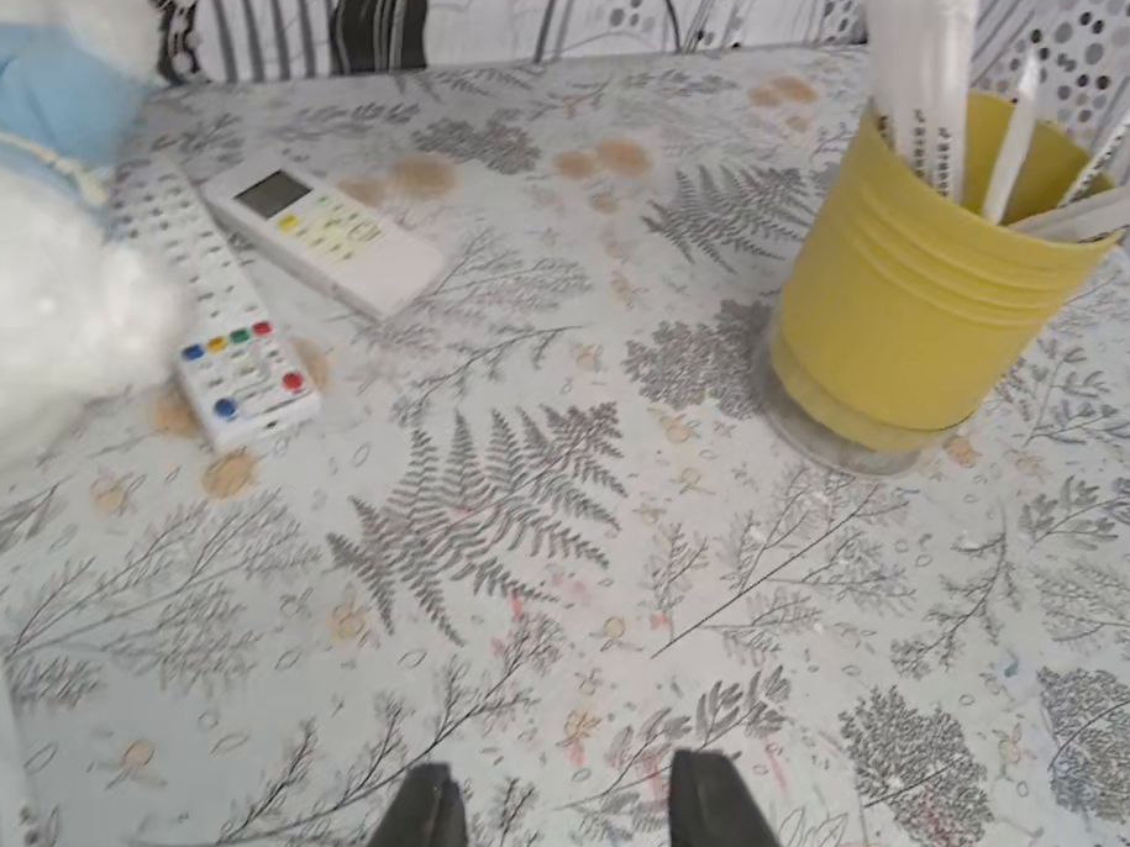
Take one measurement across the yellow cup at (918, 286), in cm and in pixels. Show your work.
Real size ~ 10.4 cm
Endpoints: (823, 206), (1011, 366)
Apparent size = sqrt((1011 - 823)**2 + (366 - 206)**2) = 247 px
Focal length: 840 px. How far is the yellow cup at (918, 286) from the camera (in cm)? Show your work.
Depth = focal length * real size / apparent size = 840 * 10.4 / 247 = 35.4 cm
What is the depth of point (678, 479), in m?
0.402
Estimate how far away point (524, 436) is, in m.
0.401
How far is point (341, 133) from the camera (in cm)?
53.0
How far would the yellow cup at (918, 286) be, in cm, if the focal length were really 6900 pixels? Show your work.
Depth = focal length * real size / apparent size = 6900 * 10.4 / 247 = 290.5 cm
